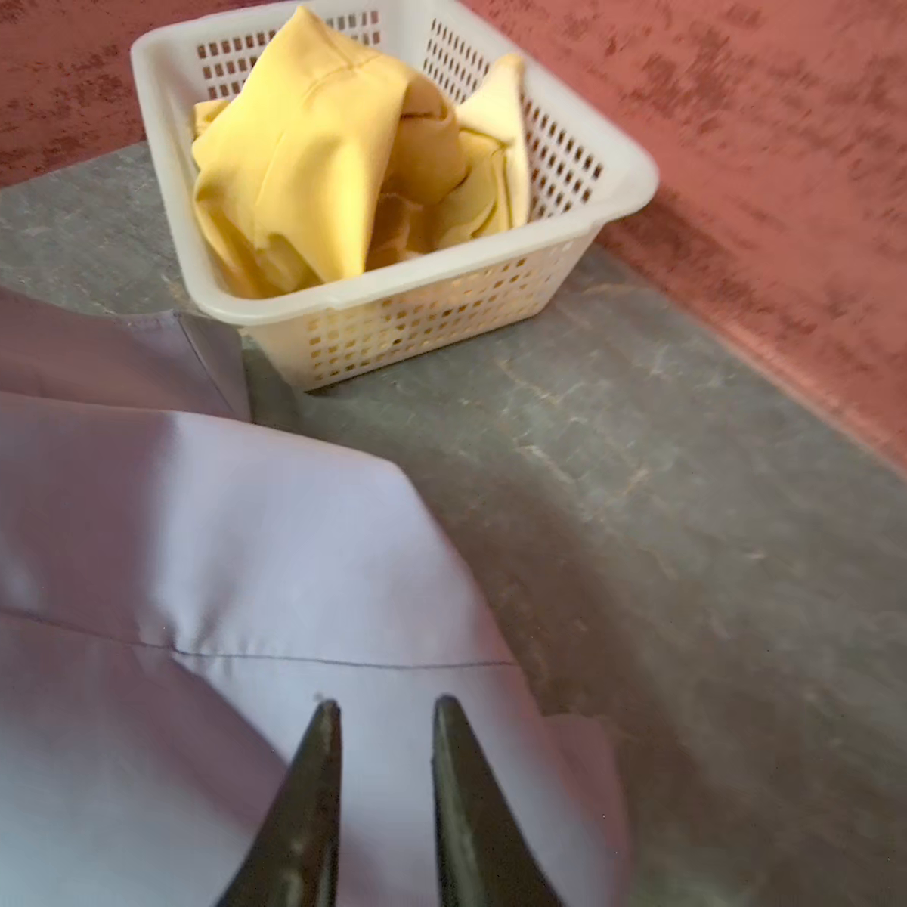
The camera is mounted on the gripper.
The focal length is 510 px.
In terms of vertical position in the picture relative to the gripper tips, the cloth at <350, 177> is further up.
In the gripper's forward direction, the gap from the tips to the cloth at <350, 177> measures 21 cm.
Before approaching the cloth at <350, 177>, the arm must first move 2 cm left and 9 cm up.
